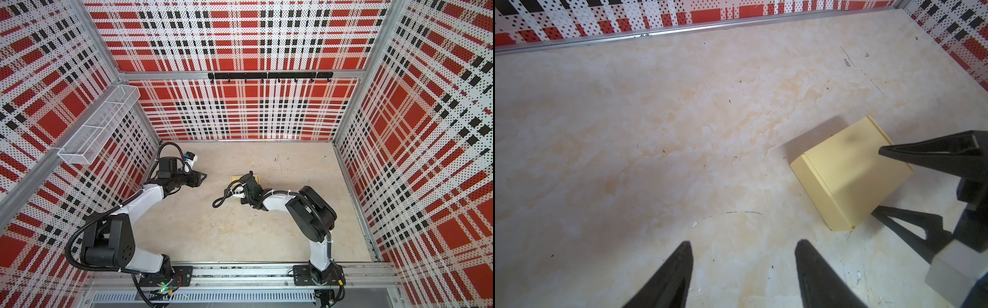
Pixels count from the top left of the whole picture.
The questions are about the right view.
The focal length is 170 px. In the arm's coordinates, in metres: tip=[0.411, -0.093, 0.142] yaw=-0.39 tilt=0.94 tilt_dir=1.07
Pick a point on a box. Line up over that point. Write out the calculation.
Box: at (849, 173)
Going straight down, the gripper lands at: (726, 249)
Error right in the picture ≈ 0.159 m
Error up in the picture ≈ 0.083 m
Picture right, in the arm's axes = (cos(yaw), sin(yaw)) = (cos(-0.39), sin(-0.39)) = (0.925, -0.380)
Picture up, in the arm's axes = (-sin(yaw), cos(yaw)) = (0.380, 0.925)
Move = error right × picture right + error up × picture up = 0.159 × (0.925, -0.380) + 0.083 × (0.380, 0.925) = (0.179, 0.016) m
Target = tip + move = (0.411, -0.093) + (0.179, 0.016) = (0.590, -0.077) m
Length of the move = √(0.179² + 0.016²) = 0.180 m
Already lined up (within 0.02 m)? 0.180 ≥ 0.02, so no
